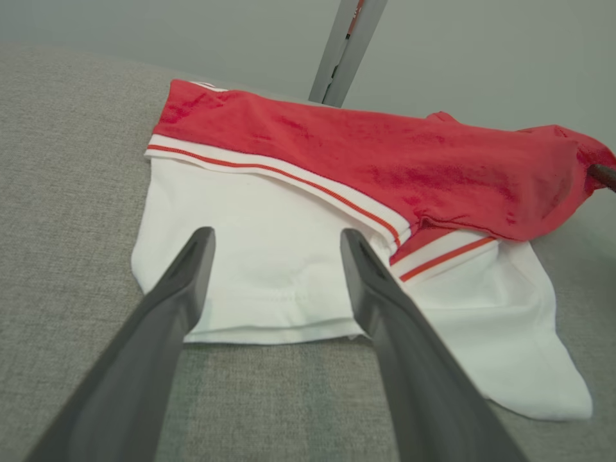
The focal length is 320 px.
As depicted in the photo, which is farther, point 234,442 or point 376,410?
point 376,410

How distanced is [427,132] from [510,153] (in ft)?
0.157

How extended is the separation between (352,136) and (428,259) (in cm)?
8.6

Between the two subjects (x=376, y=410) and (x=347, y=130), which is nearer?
(x=376, y=410)

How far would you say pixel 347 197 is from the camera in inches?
6.82

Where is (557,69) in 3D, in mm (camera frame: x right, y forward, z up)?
(524, 685, 341)

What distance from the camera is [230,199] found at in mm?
167

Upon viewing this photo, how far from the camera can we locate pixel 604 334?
0.217 meters

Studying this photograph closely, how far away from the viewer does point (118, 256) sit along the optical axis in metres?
0.136

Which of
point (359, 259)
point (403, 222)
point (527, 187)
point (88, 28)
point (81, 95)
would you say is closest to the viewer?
point (359, 259)

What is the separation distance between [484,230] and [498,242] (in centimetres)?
1.5

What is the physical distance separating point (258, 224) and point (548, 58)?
804mm

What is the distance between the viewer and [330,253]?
6.29 inches

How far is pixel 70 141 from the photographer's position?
0.173 m

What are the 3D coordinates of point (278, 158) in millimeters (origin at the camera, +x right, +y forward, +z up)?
(-18, 188, 45)

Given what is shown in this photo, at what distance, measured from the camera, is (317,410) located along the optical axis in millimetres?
127

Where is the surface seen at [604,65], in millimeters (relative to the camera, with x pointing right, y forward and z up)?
(634, 694, 355)

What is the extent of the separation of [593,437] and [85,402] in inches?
8.88

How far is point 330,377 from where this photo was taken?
136mm

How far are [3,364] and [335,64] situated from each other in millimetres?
652

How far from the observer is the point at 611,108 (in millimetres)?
783

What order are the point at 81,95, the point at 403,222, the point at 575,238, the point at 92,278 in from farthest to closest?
the point at 575,238, the point at 81,95, the point at 403,222, the point at 92,278
